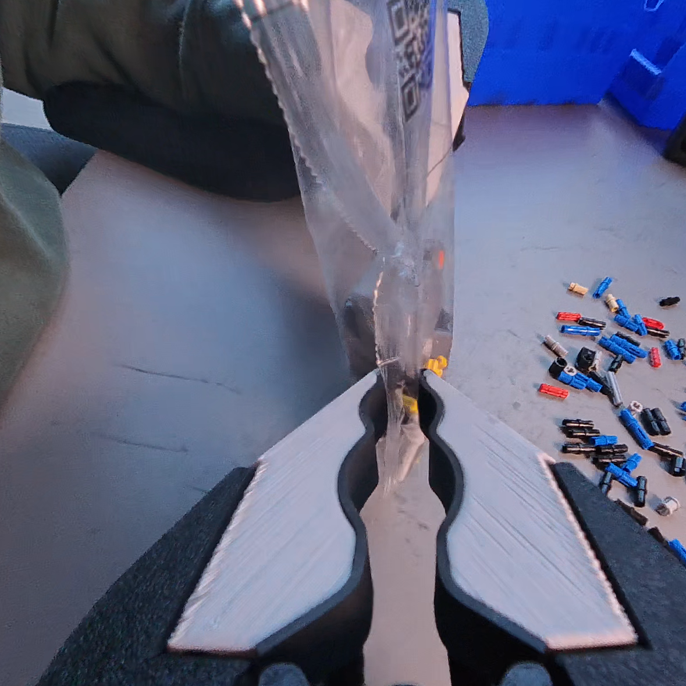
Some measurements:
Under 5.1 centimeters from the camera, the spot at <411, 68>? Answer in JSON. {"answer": false}
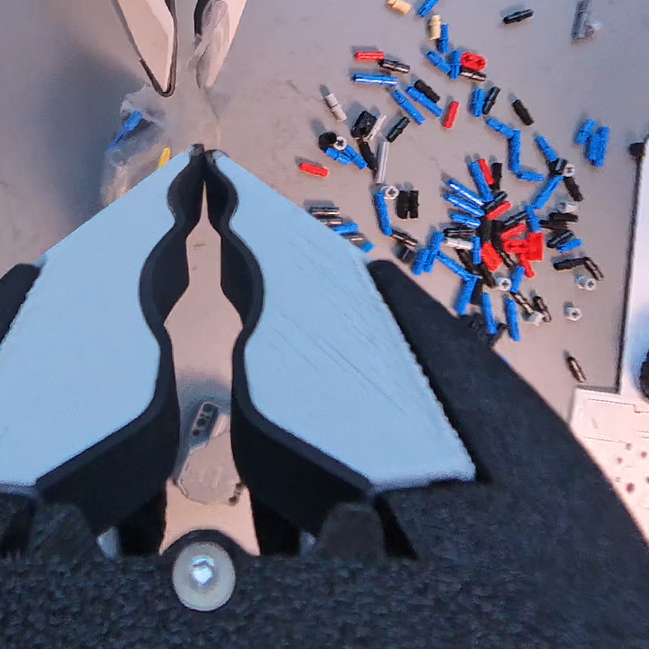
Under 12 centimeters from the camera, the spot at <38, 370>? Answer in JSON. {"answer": true}
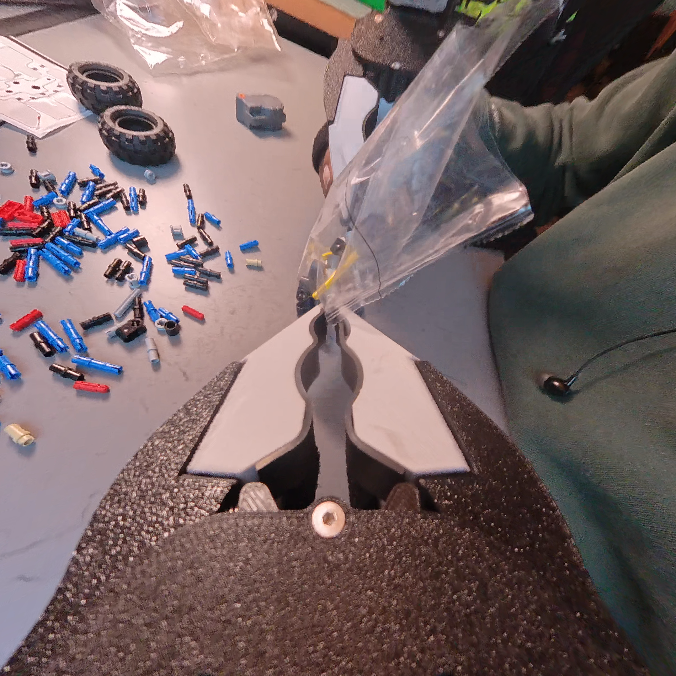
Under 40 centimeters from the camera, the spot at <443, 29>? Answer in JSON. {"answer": true}
